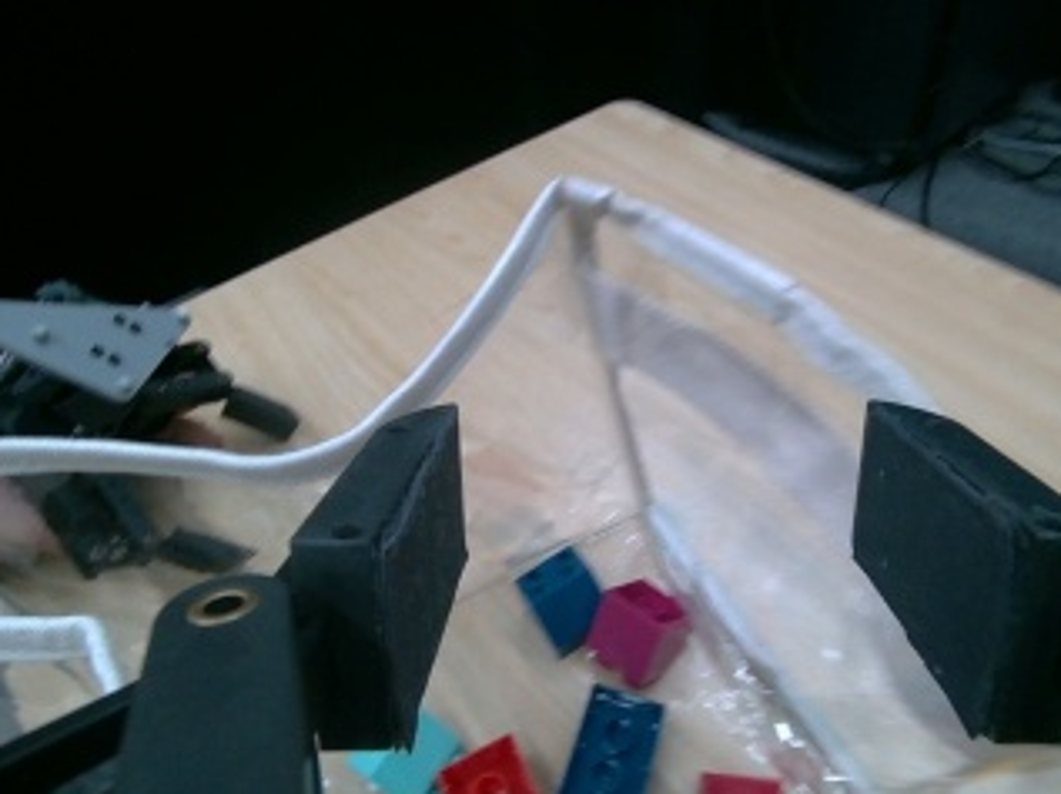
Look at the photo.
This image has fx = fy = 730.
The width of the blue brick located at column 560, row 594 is 2.9 centimetres.
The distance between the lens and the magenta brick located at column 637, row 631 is 30.0 centimetres.
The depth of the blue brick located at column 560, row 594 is 31.6 centimetres.
